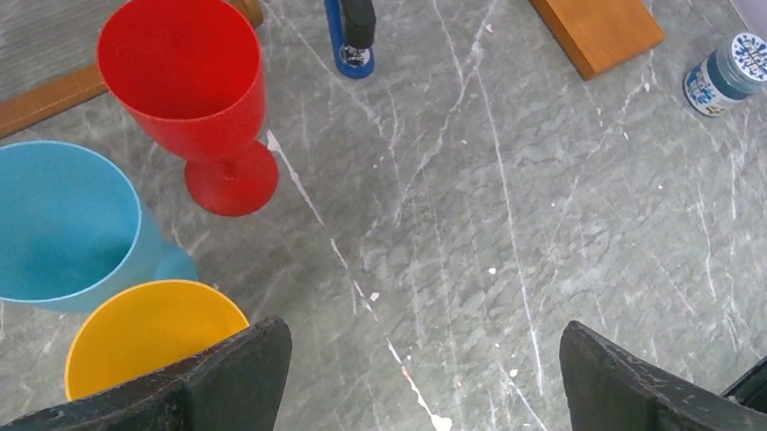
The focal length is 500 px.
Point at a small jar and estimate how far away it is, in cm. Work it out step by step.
Location: (733, 72)
Edges: (714, 51), (744, 97)
Apparent size = sqrt((744 - 714)**2 + (97 - 51)**2) = 55 px
True size ~ 6.0 cm
Depth = focal length * true size / apparent size = 500 * 6.0 / 55 = 54.5 cm
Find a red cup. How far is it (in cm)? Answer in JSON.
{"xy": [179, 63], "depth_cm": 32.1}
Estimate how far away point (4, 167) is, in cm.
24.4
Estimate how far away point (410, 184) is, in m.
0.47
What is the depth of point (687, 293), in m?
0.52
